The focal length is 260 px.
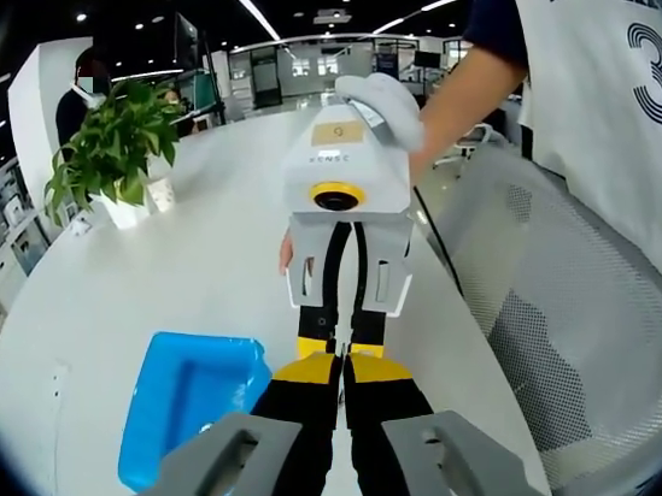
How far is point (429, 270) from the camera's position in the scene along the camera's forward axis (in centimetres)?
30.9

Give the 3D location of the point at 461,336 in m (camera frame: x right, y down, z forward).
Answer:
(0.135, 0.094, 0.230)

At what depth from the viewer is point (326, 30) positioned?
406.9cm

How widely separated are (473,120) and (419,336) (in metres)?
0.228

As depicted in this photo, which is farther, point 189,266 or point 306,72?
point 306,72

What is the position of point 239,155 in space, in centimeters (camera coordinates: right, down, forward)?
(-31.5, -31.2, 78.9)

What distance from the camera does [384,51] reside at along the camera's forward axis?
4406mm

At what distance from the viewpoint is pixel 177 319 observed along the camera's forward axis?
0.277 metres

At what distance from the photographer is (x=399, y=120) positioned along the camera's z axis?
0.366 ft

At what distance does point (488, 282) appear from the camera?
0.876 feet

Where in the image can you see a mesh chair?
[551, 300]

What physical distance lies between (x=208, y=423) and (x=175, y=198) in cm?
57.9

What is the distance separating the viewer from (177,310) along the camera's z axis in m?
0.289

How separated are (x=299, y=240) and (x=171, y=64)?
599.2 cm

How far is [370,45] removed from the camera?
14.213 feet

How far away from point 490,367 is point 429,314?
91mm

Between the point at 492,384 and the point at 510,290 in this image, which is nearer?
the point at 492,384

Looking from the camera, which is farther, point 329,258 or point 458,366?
point 458,366
